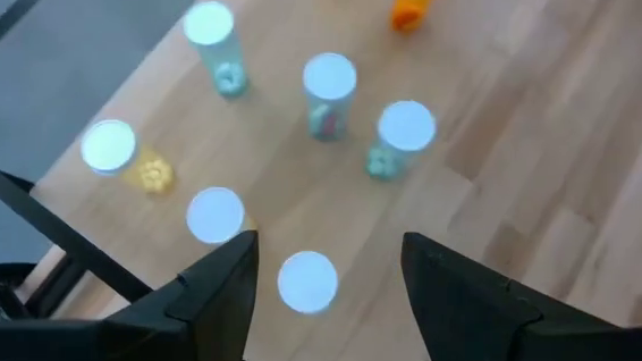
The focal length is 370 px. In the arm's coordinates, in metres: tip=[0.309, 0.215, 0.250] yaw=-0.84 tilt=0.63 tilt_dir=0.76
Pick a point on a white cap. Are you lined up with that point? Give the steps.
White cap: at (307, 274)
Spot straight below the gripper: (330, 263)
Gap right in the image ≈ -0.010 m
Gap up in the image ≈ -0.005 m
Image right, in the arm's axes = (cos(yaw), sin(yaw)) = (cos(-0.84), sin(-0.84)) = (0.667, -0.745)
Image up, in the arm's axes = (-sin(yaw), cos(yaw)) = (0.745, 0.667)
Move = gap right * image right + gap up * image up = -0.010 * (0.667, -0.745) + (-0.005) * (0.745, 0.667) = (-0.010, 0.004) m
Target = tip + move = (0.309, 0.215) + (-0.010, 0.004) = (0.299, 0.219) m
Distance to move = sqrt((-0.010)^2 + 0.004^2) = 0.011 m
Lined up (within 0.02 m)? 0.011 < 0.02, so yes
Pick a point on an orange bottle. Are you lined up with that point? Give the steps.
Orange bottle: at (411, 16)
Spot straight below the gripper: (330, 263)
Gap right in the image ≈ 0.060 m
Gap up in the image ≈ 0.165 m
Image right, in the arm's axes = (cos(yaw), sin(yaw)) = (cos(-0.84), sin(-0.84)) = (0.667, -0.745)
Image up, in the arm's axes = (-sin(yaw), cos(yaw)) = (0.745, 0.667)
Move = gap right * image right + gap up * image up = 0.060 * (0.667, -0.745) + 0.165 * (0.745, 0.667) = (0.163, 0.065) m
Target = tip + move = (0.309, 0.215) + (0.163, 0.065) = (0.472, 0.280) m
Distance to move = sqrt(0.163^2 + 0.065^2) = 0.175 m
Lined up (within 0.02 m)? 0.175 >= 0.02, so no
